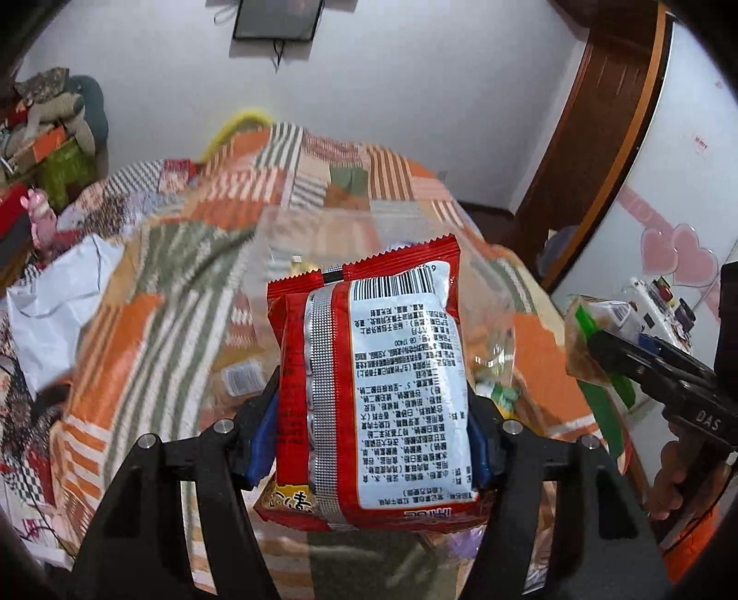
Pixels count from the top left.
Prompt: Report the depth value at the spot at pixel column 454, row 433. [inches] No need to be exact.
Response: ~3 in

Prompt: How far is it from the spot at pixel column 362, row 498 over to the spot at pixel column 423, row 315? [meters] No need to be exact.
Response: ~0.06 m

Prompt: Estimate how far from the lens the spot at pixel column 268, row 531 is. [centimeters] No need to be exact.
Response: ~13 cm

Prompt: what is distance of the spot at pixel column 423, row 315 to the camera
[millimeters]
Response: ~93 mm

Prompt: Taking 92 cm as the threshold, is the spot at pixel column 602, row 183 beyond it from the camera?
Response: yep

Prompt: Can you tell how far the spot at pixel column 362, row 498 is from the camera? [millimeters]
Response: ~67 mm

